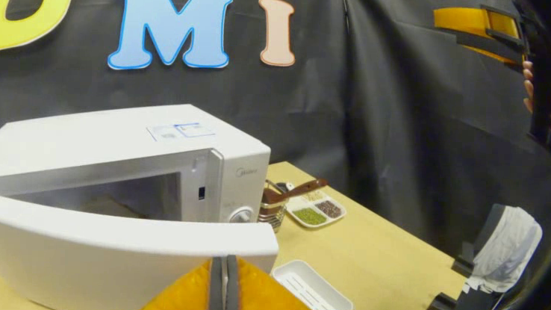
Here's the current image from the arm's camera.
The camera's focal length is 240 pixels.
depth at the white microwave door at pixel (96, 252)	104 millimeters
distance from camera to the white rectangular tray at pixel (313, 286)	389 millimeters
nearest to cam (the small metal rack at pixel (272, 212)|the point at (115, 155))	The point at (115, 155)
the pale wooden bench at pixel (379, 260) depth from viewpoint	495 millimeters
